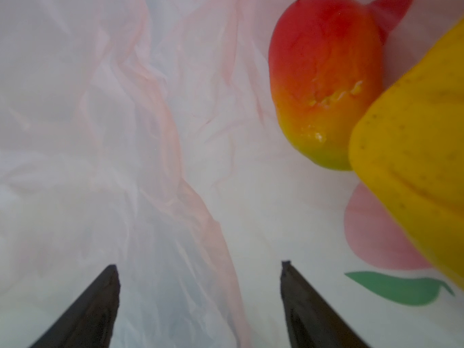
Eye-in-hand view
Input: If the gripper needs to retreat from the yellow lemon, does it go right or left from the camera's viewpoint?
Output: left
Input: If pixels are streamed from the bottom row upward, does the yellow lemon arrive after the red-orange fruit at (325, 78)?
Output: no
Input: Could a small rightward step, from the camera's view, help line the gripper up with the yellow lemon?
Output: yes
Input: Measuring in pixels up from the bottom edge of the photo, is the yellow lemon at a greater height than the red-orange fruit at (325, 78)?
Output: no
